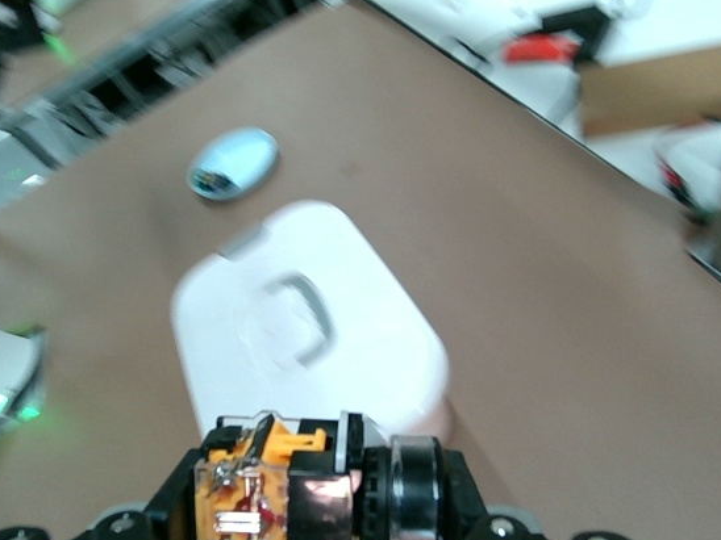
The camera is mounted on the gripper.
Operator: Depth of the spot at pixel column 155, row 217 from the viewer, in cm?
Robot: Approximately 103.4 centimeters.
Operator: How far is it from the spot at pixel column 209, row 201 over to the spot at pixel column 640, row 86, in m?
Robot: My estimate is 0.749 meters.
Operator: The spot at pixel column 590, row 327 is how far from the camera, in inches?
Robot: About 22.4 inches.
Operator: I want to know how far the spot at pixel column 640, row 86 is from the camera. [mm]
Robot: 705 millimeters, roughly.
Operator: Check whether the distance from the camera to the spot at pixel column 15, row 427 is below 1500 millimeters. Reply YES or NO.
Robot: YES
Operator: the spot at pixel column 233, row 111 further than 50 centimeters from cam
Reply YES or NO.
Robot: YES
